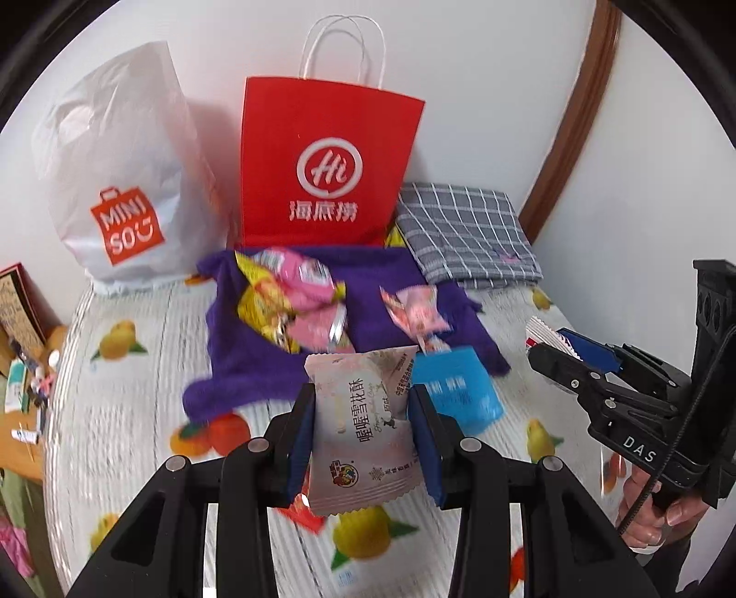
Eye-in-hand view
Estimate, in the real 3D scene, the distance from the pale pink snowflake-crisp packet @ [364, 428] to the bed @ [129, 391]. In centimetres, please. 27.8 cm
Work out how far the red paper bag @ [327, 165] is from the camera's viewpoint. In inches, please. 12.6 in
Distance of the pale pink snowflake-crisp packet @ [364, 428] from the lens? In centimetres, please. 11.7 cm
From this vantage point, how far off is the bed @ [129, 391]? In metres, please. 0.222 m
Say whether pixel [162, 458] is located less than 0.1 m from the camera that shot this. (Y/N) N
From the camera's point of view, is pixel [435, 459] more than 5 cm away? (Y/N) Y
